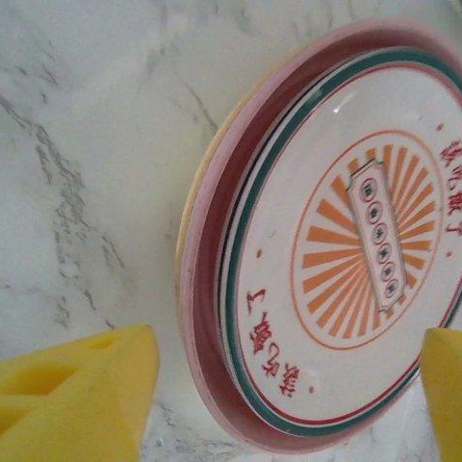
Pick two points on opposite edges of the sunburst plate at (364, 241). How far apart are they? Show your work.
True size: about 17.0 cm
Edge pixels: (266, 421), (440, 61)
Size in pixels = sqrt((440 - 266)^2 + (421 - 61)^2) = 400 px
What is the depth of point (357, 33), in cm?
13.3
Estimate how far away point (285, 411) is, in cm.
16.3
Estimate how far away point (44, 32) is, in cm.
11.5
